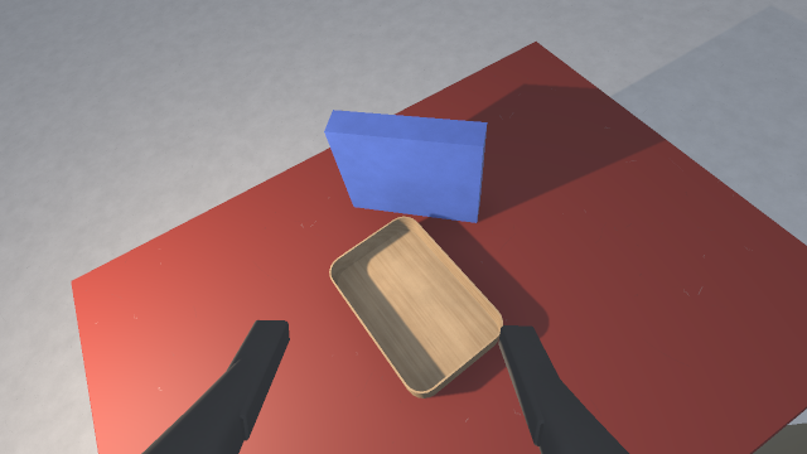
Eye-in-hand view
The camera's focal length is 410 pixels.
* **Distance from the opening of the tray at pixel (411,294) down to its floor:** 3.3 cm
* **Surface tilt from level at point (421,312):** 0°
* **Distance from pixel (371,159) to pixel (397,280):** 15.3 cm
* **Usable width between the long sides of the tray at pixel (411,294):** 12.3 cm
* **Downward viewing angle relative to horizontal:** 59°
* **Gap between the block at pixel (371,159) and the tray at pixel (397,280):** 2.4 cm
